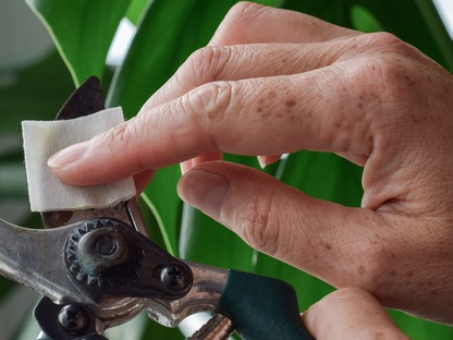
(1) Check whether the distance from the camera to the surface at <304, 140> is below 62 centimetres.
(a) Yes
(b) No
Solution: a
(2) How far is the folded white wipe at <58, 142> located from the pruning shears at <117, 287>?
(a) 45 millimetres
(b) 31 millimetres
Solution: a
